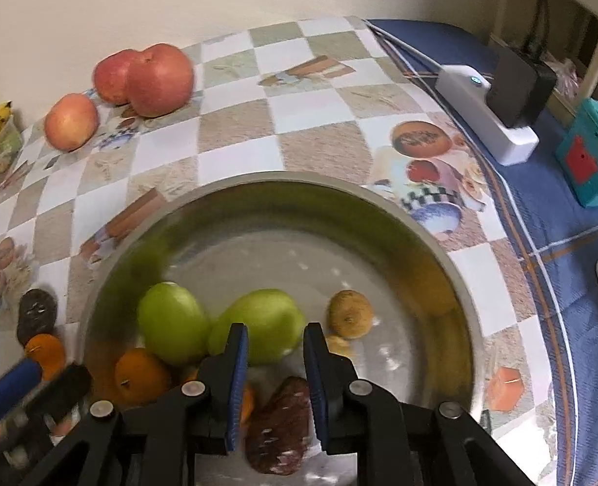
Q1. Work out which of the steel bowl seen at column 445, row 262 and point column 244, row 334 is closer to the camera.
(A) point column 244, row 334 (B) the steel bowl seen at column 445, row 262
A1. A

Q2. Work out which of point column 215, row 367 and point column 253, row 435 is closer to the camera.
(A) point column 253, row 435 (B) point column 215, row 367
A2. B

Q3. Work out which of point column 367, row 390 and the dark wrinkled fruit seen at column 279, row 428 is closer to the camera.
(A) the dark wrinkled fruit seen at column 279, row 428 (B) point column 367, row 390
A3. B

Q4. Work out which of point column 54, row 422 and point column 105, row 262 is closer to the camera.
(A) point column 54, row 422 (B) point column 105, row 262
A4. A

Q5. What is the depth value of point column 44, row 93?
(A) 54.6 cm (B) 31.1 cm (C) 95.8 cm
A5. B

Q6. how far between point column 215, row 367 and the dark wrinkled fruit seen at column 279, row 428
(A) 12.8 cm (B) 6.3 cm
A6. B

Q7. What is the distance between point column 367, row 390 and the steel bowl seen at column 445, row 262, measured point to point?
(A) 4.8 cm (B) 10.0 cm
A7. B

